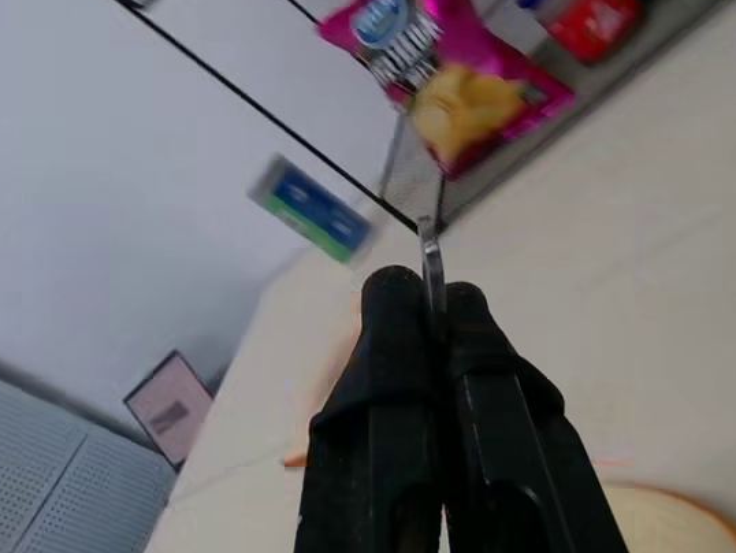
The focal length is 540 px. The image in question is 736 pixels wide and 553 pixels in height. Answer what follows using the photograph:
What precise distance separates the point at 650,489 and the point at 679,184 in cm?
16.7

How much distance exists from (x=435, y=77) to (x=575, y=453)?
17.10 inches

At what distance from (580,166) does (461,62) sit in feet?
0.457

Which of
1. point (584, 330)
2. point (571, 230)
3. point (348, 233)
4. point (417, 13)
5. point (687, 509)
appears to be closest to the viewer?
point (687, 509)

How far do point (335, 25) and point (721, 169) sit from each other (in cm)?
35.0

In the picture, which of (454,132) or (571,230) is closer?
(571,230)

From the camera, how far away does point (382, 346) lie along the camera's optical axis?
0.245ft

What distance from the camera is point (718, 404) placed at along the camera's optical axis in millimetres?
198

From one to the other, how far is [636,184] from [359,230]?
35.8cm

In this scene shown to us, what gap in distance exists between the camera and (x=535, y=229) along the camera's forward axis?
376mm

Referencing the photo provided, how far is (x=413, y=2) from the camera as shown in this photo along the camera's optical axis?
0.434 meters

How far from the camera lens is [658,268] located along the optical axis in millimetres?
262

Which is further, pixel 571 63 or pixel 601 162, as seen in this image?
pixel 571 63

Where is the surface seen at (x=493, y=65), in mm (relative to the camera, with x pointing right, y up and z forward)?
(103, 174, 439)

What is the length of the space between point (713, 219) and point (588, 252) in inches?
2.82

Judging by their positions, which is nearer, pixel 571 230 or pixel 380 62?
pixel 571 230

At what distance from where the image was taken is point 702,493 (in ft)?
0.602

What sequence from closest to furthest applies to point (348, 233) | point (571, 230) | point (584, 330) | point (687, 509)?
1. point (687, 509)
2. point (584, 330)
3. point (571, 230)
4. point (348, 233)

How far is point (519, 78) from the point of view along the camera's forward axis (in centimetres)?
44.2

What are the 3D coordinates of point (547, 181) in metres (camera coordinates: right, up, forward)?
(0.133, 0.071, 0.398)

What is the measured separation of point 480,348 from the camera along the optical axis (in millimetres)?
73

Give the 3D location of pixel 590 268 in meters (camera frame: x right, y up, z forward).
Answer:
(0.126, 0.004, 0.305)

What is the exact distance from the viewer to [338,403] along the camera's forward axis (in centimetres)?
6.7
